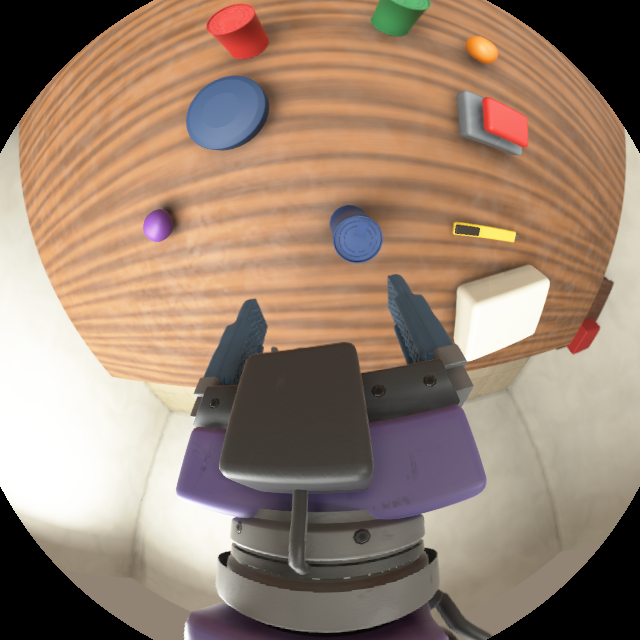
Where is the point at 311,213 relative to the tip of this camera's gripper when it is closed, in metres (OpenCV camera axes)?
(-0.016, -0.161, 0.168)

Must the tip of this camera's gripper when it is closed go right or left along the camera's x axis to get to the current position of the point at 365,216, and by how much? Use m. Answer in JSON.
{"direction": "right", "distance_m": 0.054}

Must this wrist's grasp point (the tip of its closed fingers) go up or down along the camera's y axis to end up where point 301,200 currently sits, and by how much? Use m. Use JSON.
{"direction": "up", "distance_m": 0.179}

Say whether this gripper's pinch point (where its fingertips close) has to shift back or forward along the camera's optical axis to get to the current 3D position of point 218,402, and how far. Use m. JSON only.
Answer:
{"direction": "back", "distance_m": 0.085}

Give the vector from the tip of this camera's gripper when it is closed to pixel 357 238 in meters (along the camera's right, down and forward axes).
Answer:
(0.046, -0.092, 0.107)

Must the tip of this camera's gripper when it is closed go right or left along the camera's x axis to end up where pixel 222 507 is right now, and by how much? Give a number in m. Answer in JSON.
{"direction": "left", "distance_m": 0.030}

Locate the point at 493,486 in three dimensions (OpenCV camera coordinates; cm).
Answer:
(190.8, 183.1, 132.5)

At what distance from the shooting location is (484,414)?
206.4 centimetres

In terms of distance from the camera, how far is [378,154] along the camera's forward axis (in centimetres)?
26.1

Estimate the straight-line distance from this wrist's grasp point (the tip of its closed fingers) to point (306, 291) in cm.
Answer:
26.7

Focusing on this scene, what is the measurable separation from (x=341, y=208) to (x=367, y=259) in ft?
0.34

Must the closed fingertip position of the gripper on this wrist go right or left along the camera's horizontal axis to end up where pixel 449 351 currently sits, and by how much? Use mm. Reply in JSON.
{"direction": "right", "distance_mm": 53}

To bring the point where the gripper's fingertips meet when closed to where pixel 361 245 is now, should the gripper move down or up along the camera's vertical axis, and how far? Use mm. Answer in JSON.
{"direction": "up", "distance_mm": 85}

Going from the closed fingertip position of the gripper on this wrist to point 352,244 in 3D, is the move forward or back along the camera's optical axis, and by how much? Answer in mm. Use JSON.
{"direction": "forward", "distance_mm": 112}

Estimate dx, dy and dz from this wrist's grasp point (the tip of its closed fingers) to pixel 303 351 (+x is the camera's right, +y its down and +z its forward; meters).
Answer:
(-0.007, 0.021, -0.102)

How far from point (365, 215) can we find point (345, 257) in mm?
63

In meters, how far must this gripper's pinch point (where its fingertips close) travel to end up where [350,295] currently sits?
0.28

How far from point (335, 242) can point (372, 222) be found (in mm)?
55

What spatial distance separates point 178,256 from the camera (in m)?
0.36

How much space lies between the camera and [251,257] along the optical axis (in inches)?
14.67
